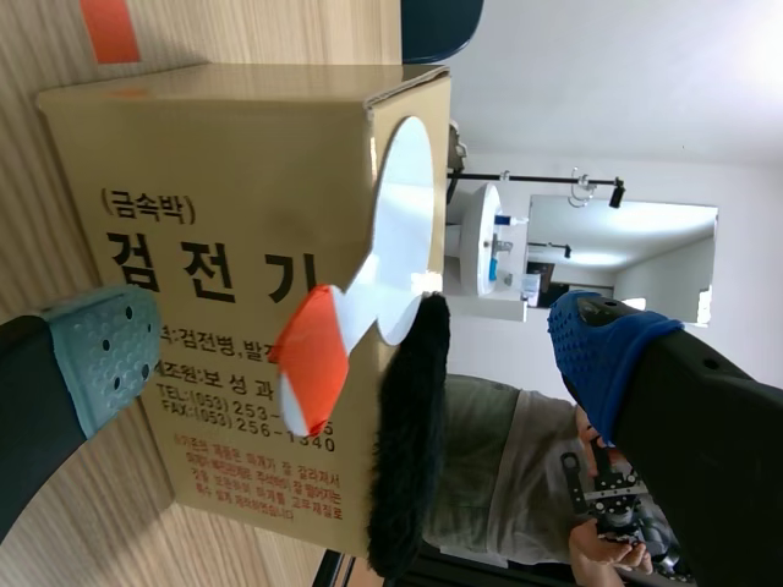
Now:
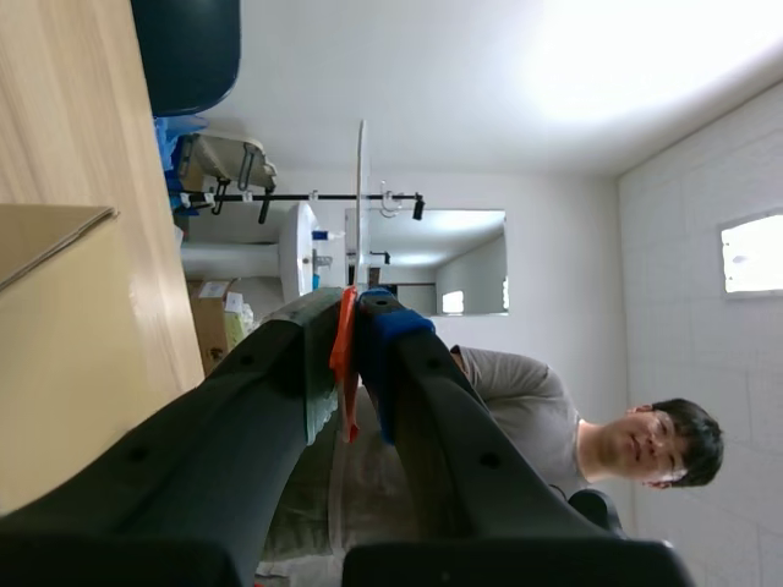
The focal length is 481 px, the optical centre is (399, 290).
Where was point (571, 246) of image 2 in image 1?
out of view
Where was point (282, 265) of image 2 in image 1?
[462, 247]
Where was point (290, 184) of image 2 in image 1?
[477, 165]
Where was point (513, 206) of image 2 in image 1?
[726, 203]
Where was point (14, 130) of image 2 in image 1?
[322, 43]
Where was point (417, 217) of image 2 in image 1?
[615, 205]
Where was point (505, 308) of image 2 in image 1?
[704, 322]
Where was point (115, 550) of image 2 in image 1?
on the gripper
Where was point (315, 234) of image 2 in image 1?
[497, 218]
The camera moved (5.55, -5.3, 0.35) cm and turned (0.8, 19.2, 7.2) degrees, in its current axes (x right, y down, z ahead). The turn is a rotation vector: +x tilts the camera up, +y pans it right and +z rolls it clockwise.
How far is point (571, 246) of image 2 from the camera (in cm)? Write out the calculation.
Same point in image 1: out of view, so can't triangulate
Depth ≈ 257.5 cm
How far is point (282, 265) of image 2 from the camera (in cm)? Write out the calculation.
Same point in image 1: (462, 247)
Lens distortion: small
Without the rotation = (462, 247) rotated by (-0.8, -19.2, -7.2) degrees = (294, 256)
Disparity in x = 294 - 282 = 12 px
Pixels from centre = 294 - 399 = -105 px
Depth = (focal length · move right - pixels from centre · move ahead) / disparity = (481 · 5.55 - (-105) · 0.35) / 12 = (2669.55 - (-36.75)) / 12 = 2706.3 / 12 = 225.5 cm
